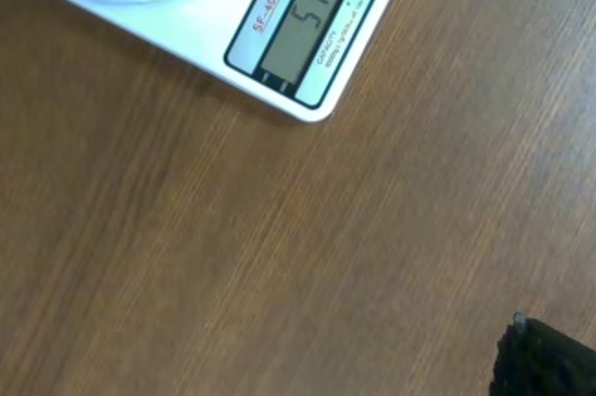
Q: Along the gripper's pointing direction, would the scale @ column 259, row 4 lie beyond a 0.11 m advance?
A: yes
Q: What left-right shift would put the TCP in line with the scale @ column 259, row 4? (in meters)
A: The side offset from the fingertips to the scale @ column 259, row 4 works out to 0.015 m to the right.
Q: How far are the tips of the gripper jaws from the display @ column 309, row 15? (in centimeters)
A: The gap between the jaw tips and the display @ column 309, row 15 is about 23.6 cm.
